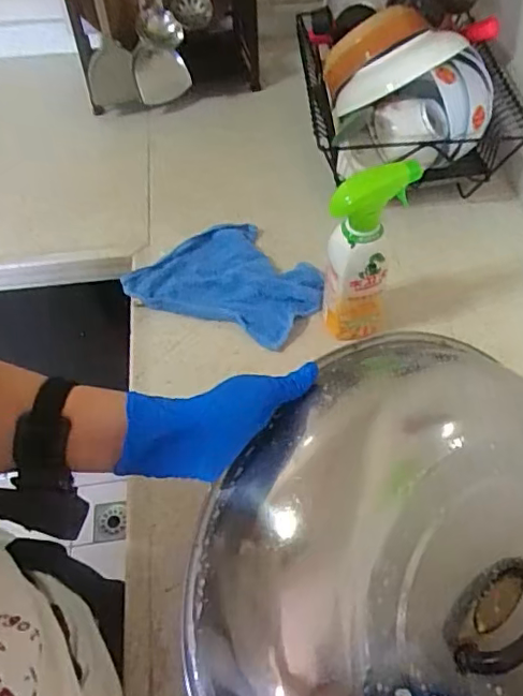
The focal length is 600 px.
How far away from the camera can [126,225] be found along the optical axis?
0.88 m

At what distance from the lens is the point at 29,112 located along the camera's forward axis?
1.11 meters

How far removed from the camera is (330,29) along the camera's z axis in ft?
2.96

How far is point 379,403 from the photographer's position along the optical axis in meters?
0.46

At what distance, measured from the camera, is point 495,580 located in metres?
0.46

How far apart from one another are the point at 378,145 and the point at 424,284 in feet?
0.63

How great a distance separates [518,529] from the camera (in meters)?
0.47

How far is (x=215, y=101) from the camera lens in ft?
3.38

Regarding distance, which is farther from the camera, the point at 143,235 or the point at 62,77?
the point at 62,77

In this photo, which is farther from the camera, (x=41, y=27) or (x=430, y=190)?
(x=41, y=27)

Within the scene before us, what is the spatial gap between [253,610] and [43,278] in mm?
589

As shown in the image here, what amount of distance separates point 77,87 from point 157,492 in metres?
0.81

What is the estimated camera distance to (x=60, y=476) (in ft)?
1.43

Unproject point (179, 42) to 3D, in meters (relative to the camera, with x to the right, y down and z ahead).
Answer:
(-0.128, -0.481, 0.942)

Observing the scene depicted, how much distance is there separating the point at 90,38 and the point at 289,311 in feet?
2.00

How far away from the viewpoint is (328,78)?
88.9 centimetres

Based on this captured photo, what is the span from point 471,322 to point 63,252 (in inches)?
21.90

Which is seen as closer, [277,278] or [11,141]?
[277,278]

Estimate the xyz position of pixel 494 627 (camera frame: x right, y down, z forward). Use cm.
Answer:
(17.3, 20.8, 45.1)

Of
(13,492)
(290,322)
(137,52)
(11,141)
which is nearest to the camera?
(13,492)

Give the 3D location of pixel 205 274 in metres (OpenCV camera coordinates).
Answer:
(-0.074, -0.099, 0.803)

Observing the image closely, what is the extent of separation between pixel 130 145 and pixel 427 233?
538 millimetres

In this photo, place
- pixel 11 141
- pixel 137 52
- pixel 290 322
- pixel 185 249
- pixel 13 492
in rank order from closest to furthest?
pixel 13 492 < pixel 290 322 < pixel 185 249 < pixel 137 52 < pixel 11 141
